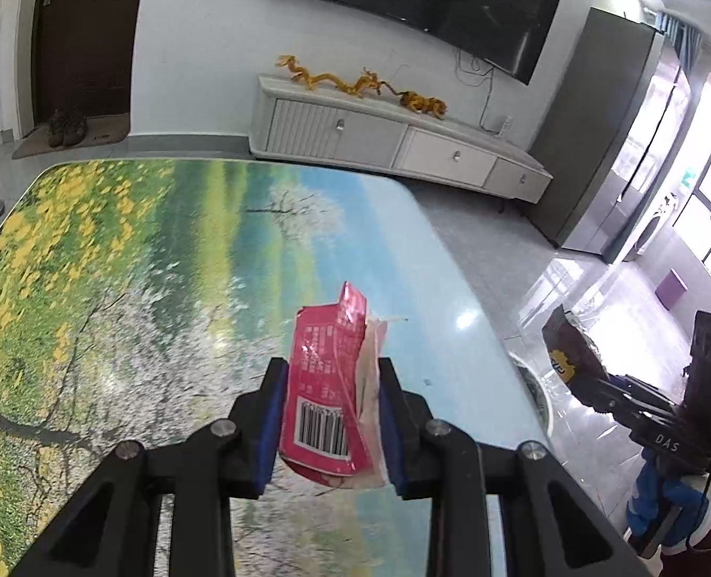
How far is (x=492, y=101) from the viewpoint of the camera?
159.2 centimetres

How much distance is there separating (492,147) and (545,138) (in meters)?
0.723

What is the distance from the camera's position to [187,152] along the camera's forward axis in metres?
1.300

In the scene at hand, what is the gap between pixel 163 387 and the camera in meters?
0.189

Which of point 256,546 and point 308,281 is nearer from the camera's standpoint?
point 256,546

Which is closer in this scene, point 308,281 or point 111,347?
point 111,347

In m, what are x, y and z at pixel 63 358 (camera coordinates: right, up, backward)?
(-0.217, -0.055, -0.166)

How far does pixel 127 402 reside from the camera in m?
0.170

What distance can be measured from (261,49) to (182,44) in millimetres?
358

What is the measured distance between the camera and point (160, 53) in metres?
0.929

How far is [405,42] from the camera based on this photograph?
1.218m

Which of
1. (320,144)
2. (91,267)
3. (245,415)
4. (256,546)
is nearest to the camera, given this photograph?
(245,415)

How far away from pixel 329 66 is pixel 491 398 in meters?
1.492

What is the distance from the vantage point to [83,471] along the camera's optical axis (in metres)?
0.124

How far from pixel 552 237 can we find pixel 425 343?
2.065 meters

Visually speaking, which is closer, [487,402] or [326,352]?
[326,352]

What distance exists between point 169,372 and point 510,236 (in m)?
1.885

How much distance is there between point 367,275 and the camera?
0.335 meters

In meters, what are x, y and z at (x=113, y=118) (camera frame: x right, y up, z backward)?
(-1.478, 1.057, -1.382)

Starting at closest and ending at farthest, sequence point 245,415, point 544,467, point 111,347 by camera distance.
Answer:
point 544,467
point 245,415
point 111,347

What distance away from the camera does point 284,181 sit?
418 mm

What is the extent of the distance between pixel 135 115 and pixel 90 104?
30.27 inches

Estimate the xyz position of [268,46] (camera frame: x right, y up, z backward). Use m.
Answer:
(-0.357, 1.050, -1.079)
